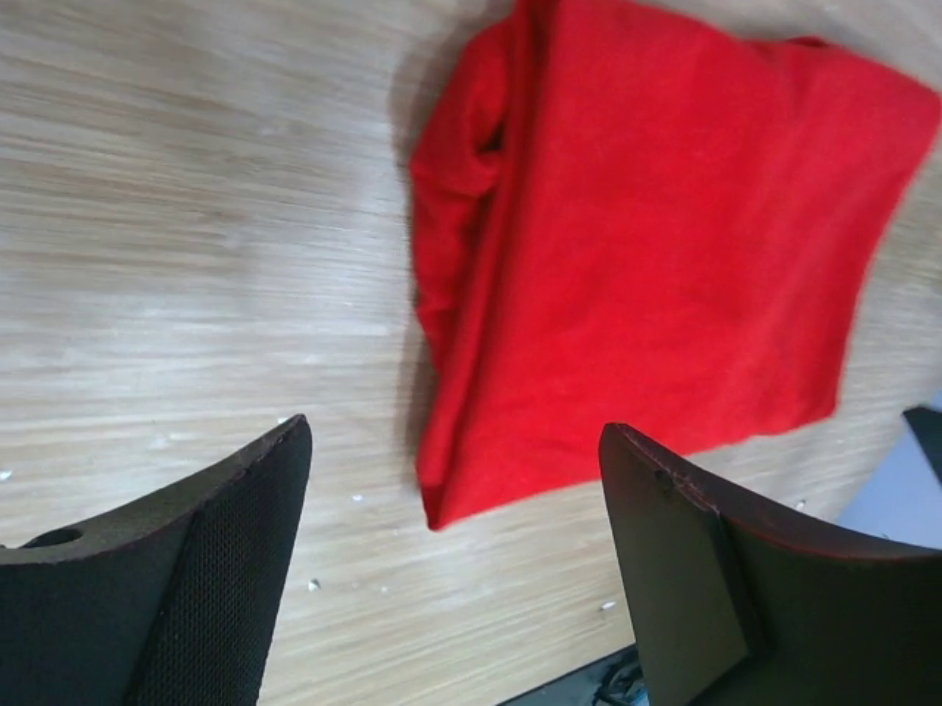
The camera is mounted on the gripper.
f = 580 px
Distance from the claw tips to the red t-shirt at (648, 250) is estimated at 10.8 centimetres.
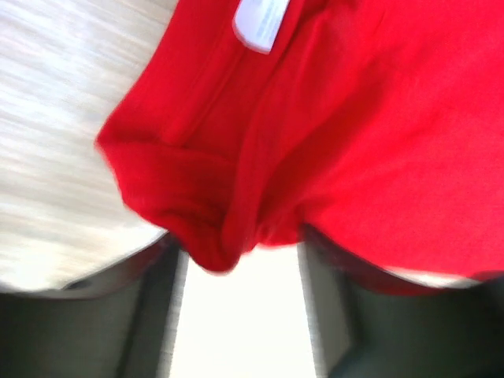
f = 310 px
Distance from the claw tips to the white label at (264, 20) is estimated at 8.9 centimetres.
